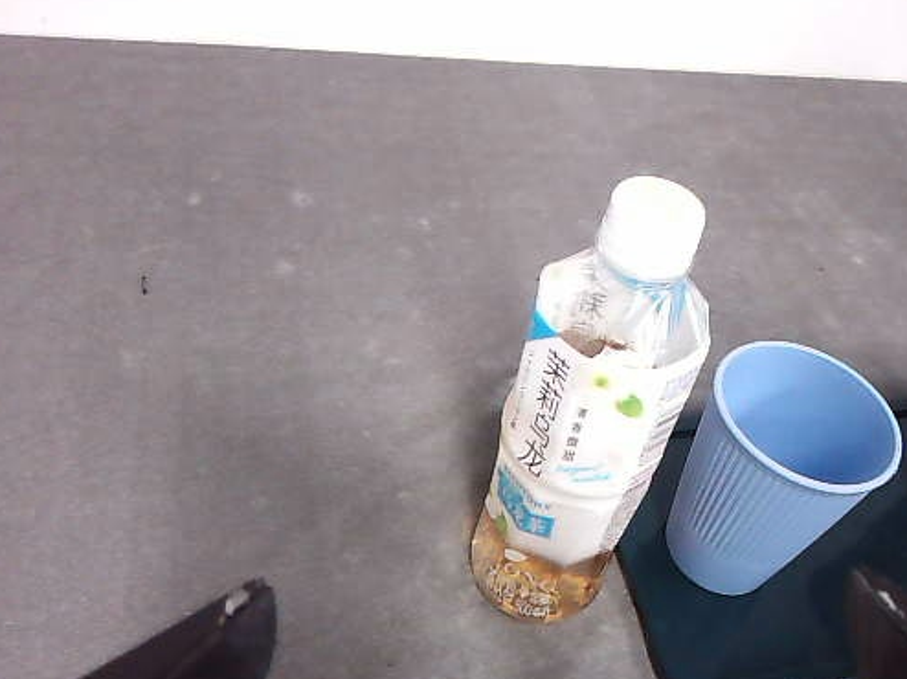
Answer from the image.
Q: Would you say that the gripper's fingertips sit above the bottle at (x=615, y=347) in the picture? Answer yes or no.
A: No.
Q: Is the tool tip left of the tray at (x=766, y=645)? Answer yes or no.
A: yes
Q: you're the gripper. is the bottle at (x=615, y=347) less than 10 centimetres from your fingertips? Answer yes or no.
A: no
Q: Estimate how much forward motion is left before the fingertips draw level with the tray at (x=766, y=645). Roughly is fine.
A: That'd be 22 centimetres.
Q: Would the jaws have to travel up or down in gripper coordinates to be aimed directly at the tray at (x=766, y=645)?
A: It's down.
